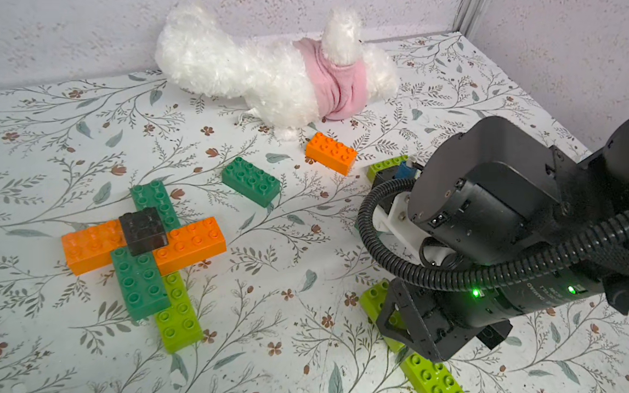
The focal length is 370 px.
[INFO] depth of the surface at <97, 328>: 36.2 cm.
[INFO] the surface at <372, 91>–the surface at <97, 328> distance: 40.9 cm.
[INFO] the surface at <22, 153> distance to camera: 48.0 cm.
[INFO] the surface at <372, 91> depth from viewpoint: 52.5 cm.
[INFO] straight-line distance the surface at <521, 111> to the surface at <333, 136>: 39.2 cm.
[INFO] the surface at <224, 188> to the surface at <270, 377> dist: 22.5 cm.
[INFO] the surface at <333, 136> distance from viewpoint: 55.7 cm.
